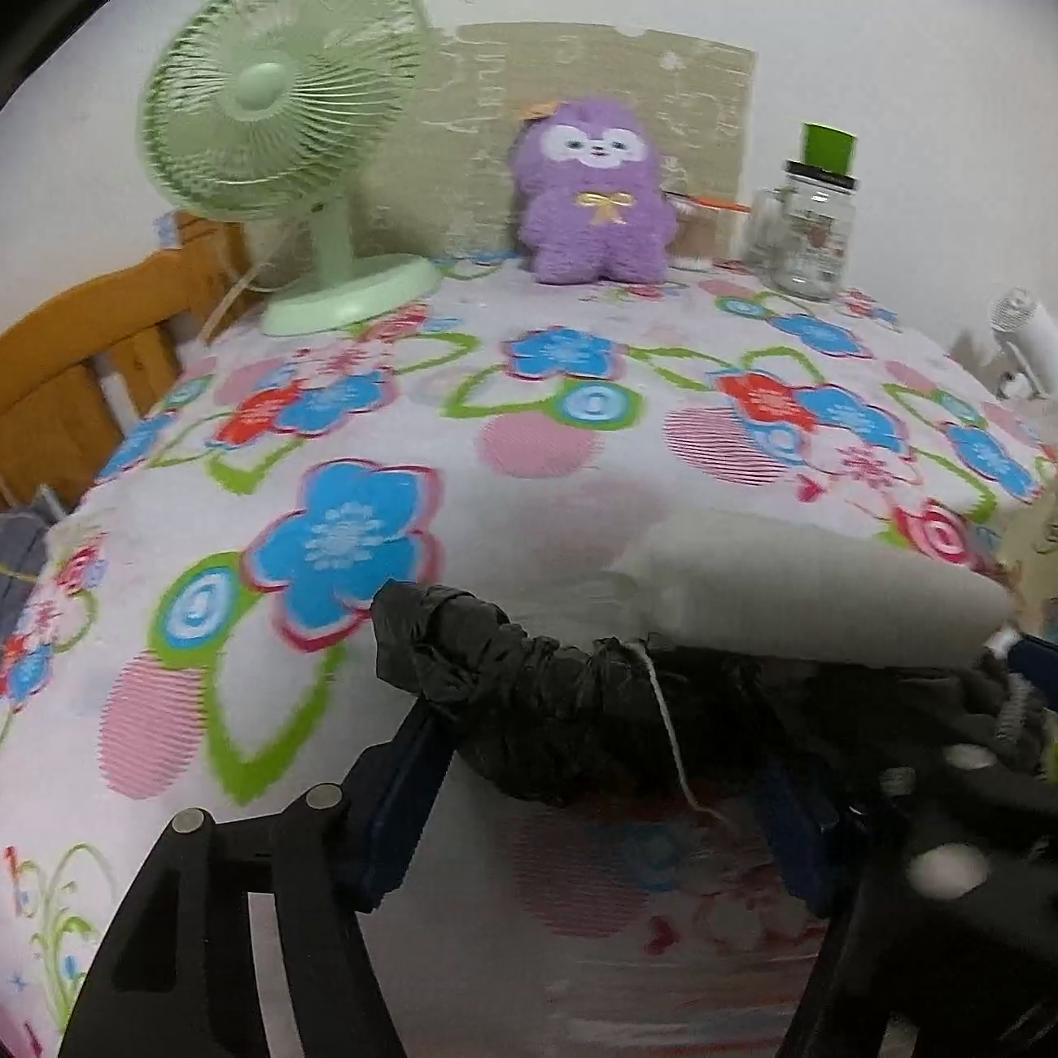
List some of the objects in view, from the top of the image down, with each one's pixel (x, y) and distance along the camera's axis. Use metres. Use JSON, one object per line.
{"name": "purple plush toy", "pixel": [587, 171], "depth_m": 0.327}
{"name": "clear plastic container", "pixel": [709, 232], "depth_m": 0.405}
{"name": "glass jar", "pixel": [810, 249], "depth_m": 0.373}

